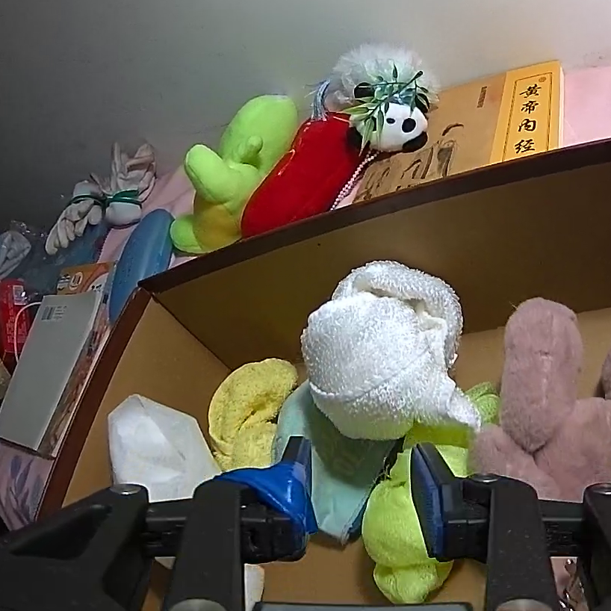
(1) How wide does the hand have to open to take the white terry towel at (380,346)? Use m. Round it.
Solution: approx. 0.08 m
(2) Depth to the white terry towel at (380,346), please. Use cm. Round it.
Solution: approx. 25 cm
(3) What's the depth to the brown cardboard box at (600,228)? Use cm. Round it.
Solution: approx. 26 cm
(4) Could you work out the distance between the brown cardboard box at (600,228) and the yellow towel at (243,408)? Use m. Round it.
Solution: approx. 0.23 m
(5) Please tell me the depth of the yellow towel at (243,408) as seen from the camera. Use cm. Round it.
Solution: approx. 33 cm
